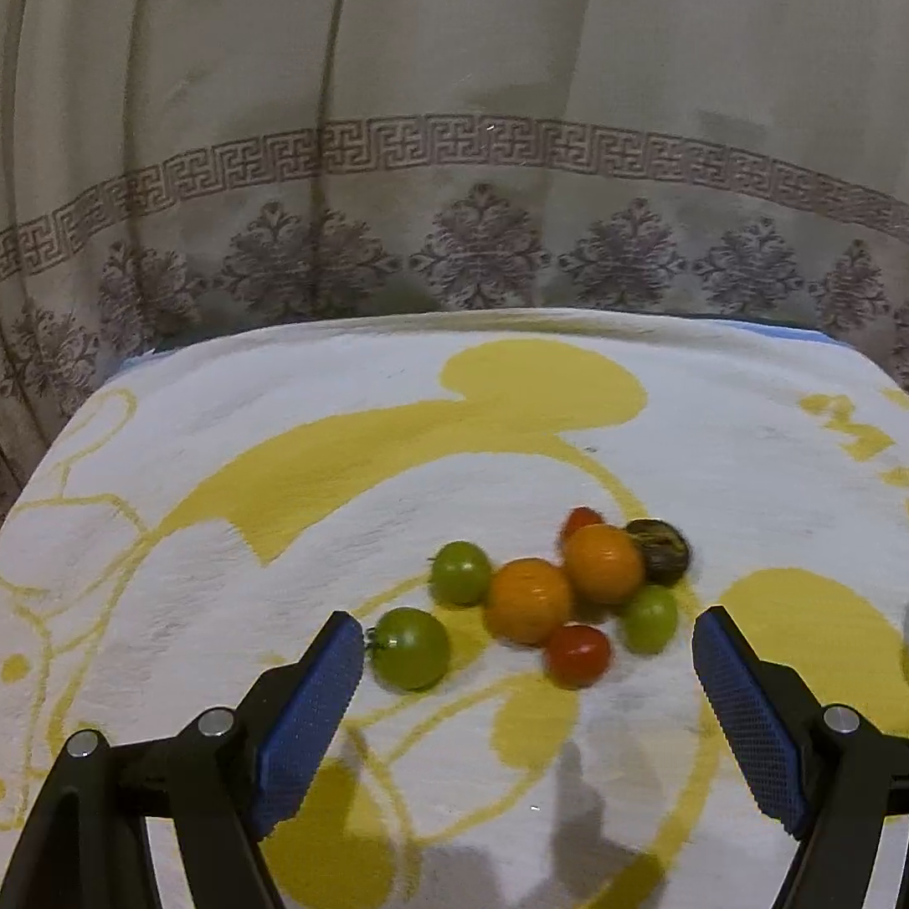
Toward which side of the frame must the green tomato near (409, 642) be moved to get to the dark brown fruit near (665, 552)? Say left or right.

right

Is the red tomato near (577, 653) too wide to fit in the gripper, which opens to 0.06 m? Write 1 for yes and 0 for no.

0

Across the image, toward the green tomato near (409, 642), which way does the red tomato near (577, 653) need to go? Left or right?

left

